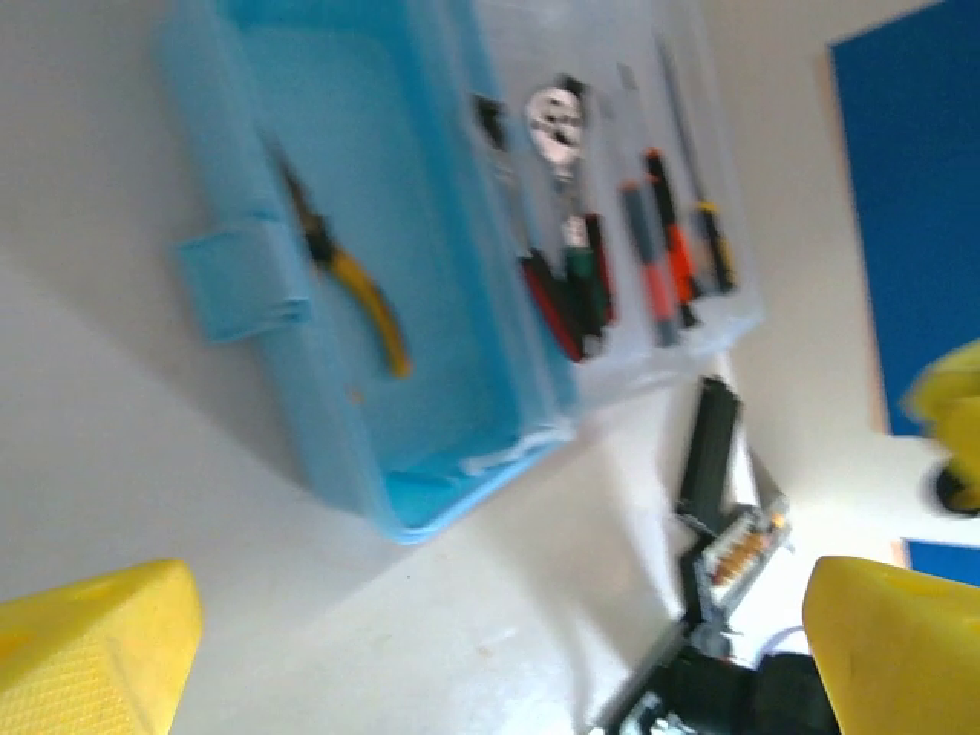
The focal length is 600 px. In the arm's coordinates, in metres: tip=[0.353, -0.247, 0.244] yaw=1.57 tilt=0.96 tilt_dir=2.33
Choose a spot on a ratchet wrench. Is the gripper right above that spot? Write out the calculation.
Ratchet wrench: pixel (555, 120)
Going straight down, the gripper lands at: (119, 510)
Offset right in the picture ≈ 0.174 m
Offset up in the picture ≈ 0.204 m
Picture right, in the arm's axes = (cos(yaw), sin(yaw)) = (cos(1.57), sin(1.57)) = (0.001, 1.000)
Picture up, in the arm's axes = (-sin(yaw), cos(yaw)) = (-1.000, 0.001)
Move = offset right × picture right + offset up × picture up = 0.174 × (0.001, 1.000) + 0.204 × (-1.000, 0.001) = (-0.204, 0.174) m
Target = tip + move = (0.353, -0.247) + (-0.204, 0.174) = (0.149, -0.073) m
Distance to move = √((-0.204)² + 0.174²) = 0.268 m
Lined up (within 0.02 m)? 0.268 ≥ 0.02, so no
